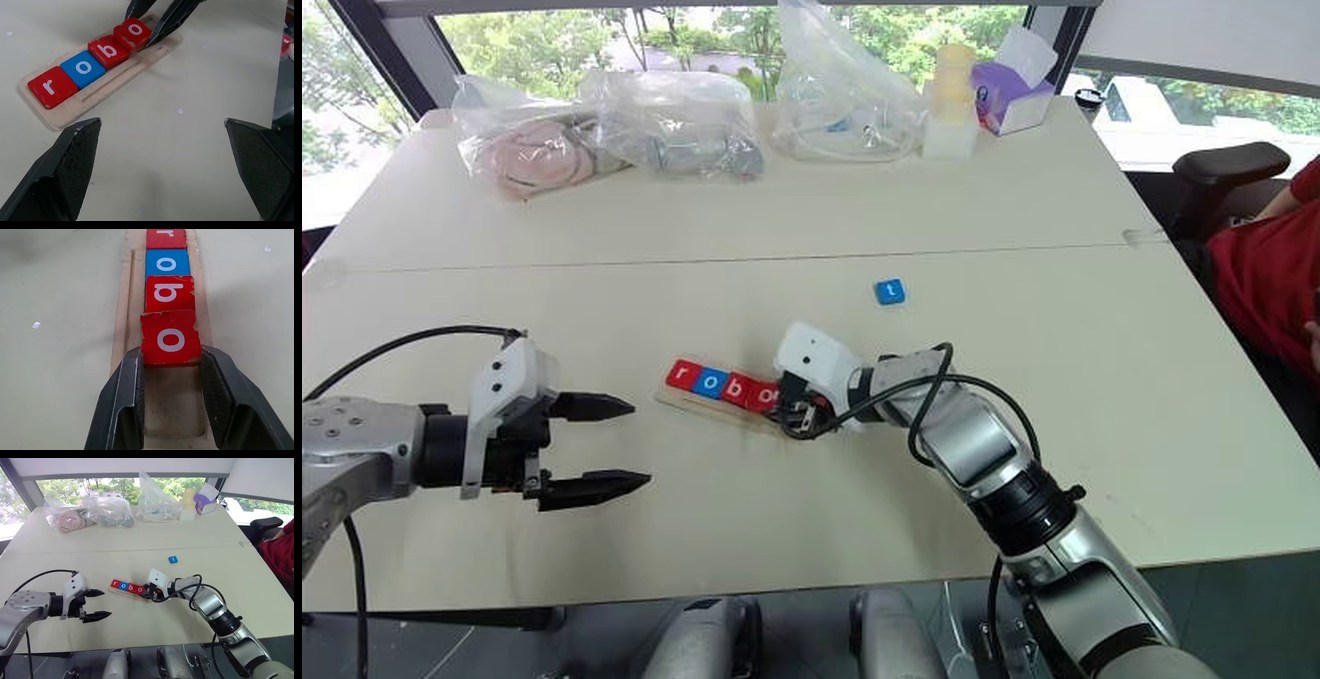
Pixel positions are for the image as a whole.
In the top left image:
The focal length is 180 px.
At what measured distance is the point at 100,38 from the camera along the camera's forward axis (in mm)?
184

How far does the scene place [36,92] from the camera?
0.514 ft

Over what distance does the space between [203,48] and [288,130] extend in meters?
0.24

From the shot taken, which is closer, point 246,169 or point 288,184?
point 288,184

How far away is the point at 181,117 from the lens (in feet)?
0.57

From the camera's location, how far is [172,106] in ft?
0.59

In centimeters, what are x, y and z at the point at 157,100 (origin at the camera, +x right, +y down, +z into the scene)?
(1.1, -1.1, 17.8)

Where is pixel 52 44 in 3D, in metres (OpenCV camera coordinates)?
(-0.098, -0.070, 0.187)

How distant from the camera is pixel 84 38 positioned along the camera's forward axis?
19.6 cm

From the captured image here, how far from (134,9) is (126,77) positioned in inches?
3.04

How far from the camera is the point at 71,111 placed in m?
0.16

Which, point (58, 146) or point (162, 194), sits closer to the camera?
point (58, 146)

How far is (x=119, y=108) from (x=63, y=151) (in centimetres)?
10.4

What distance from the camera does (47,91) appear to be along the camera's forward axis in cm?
15.8

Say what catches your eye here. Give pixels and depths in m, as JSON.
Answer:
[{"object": "wooden tray", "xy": [114, 85], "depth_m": 0.175}]

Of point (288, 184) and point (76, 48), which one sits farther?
point (76, 48)

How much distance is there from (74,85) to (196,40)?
151 mm

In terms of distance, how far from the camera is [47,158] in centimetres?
6.2
